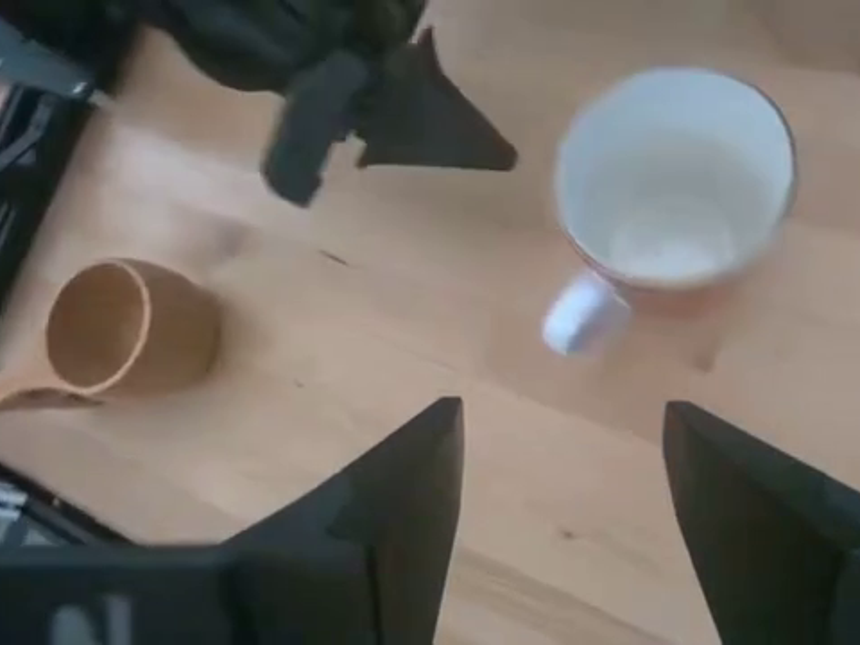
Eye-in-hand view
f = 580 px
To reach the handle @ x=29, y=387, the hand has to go left.
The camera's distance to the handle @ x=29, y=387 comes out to 0.368 meters.
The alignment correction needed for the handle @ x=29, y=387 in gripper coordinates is 0.324 meters left and 0.113 meters down.
